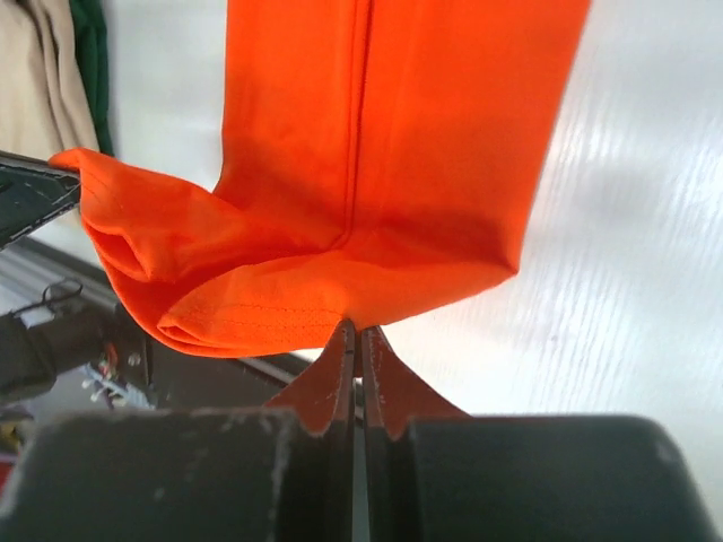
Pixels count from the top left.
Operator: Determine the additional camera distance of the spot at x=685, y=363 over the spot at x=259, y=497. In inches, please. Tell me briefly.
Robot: About 7.5 inches further away.
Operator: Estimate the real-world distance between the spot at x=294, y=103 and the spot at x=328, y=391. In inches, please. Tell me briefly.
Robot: ~10.1 inches
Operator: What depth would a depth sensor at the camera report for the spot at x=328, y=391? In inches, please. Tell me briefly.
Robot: Depth: 3.4 inches.
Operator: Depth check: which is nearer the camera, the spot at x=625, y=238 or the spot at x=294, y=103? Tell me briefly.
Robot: The nearer one is the spot at x=625, y=238.
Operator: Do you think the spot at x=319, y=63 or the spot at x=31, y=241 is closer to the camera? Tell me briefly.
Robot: That would be the spot at x=319, y=63.
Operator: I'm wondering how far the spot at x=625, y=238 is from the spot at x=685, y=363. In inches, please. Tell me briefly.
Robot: Around 2.7 inches, point to point.
